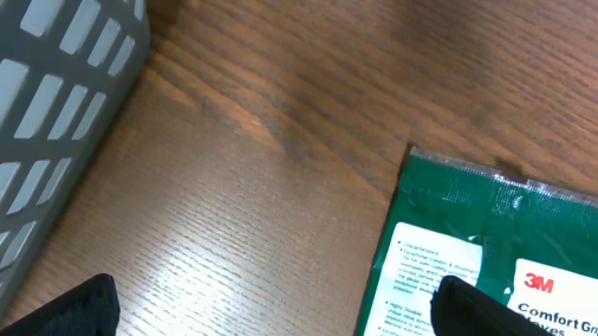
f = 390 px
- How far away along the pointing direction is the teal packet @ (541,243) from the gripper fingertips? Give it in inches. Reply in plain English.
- Roughly 4.0 inches ahead of the tips.
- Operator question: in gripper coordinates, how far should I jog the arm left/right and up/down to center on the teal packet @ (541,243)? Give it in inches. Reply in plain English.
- It's 6.0 inches to the right and 2.5 inches down in the gripper's frame.
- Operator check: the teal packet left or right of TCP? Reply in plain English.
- Right, no doubt.
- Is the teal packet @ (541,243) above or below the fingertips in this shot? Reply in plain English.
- The teal packet @ (541,243) appears above the fingertips in the shot.
